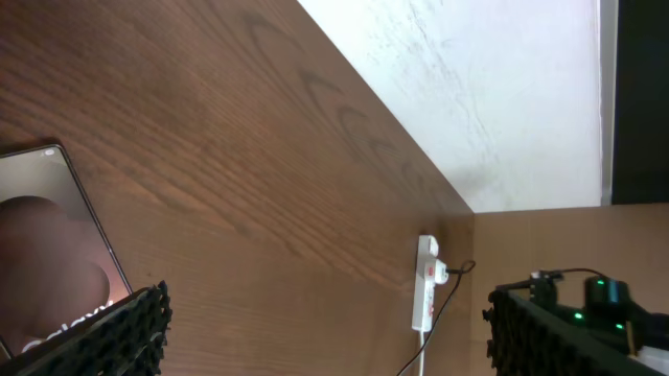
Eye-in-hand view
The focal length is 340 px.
[INFO] viewer distance to the spot at pixel 93,137: 28 centimetres.
[INFO] the spot at pixel 342,103 camera distance: 58 centimetres.
[INFO] which nearer the spot at pixel 71,38 vs the spot at pixel 474,67: The spot at pixel 71,38.
